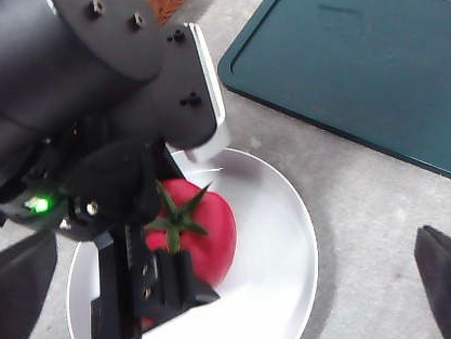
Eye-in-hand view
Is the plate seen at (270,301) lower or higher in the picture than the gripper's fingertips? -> lower
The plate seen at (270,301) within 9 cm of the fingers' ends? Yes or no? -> no
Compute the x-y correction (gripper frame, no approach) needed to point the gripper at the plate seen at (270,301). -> 2.3 cm right, 15.4 cm down
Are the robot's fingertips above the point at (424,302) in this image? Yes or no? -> yes
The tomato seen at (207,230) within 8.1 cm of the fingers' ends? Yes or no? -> no
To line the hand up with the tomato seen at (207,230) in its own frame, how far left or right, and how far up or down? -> 1.7 cm left, 8.1 cm down
